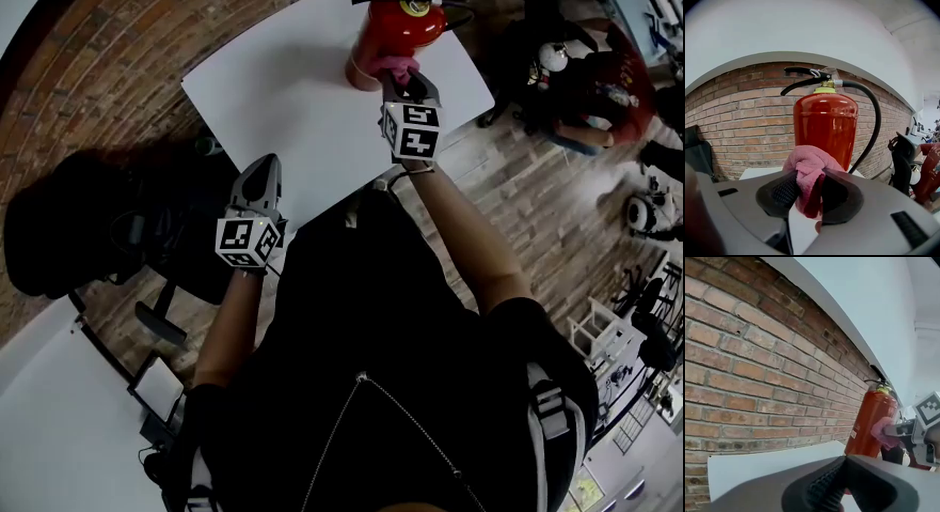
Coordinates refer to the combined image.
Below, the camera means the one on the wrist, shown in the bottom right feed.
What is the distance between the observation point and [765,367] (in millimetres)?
442

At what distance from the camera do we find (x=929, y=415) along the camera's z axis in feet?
0.463

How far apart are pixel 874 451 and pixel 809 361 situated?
47.8 cm

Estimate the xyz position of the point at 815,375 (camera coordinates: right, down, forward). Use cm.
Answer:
(1.6, -4.8, 59.3)

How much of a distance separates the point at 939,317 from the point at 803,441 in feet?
9.021

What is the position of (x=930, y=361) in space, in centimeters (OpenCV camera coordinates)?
(308.3, -76.6, 197.3)

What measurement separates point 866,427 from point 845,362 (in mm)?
487

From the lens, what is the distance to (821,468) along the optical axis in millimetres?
79

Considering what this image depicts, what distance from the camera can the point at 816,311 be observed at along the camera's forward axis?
510 mm

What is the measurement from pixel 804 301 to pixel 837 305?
0.153 m

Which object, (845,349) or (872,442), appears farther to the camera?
(845,349)

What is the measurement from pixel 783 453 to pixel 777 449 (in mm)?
40

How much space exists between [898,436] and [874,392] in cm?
17.6

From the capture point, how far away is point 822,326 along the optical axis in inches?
21.61

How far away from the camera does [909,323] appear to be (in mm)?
1129

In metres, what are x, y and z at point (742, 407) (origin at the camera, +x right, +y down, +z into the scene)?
(-0.263, 0.076, 0.409)

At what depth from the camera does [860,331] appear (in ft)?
1.682

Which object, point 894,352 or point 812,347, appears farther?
point 894,352

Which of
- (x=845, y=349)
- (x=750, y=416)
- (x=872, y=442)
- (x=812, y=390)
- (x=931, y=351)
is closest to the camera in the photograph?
(x=872, y=442)

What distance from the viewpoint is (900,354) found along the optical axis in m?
1.076

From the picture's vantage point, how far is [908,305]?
0.983 m

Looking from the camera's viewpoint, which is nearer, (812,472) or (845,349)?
(812,472)

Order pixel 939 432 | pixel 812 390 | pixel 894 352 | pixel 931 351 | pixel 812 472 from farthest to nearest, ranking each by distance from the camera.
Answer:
pixel 931 351 → pixel 894 352 → pixel 812 390 → pixel 939 432 → pixel 812 472
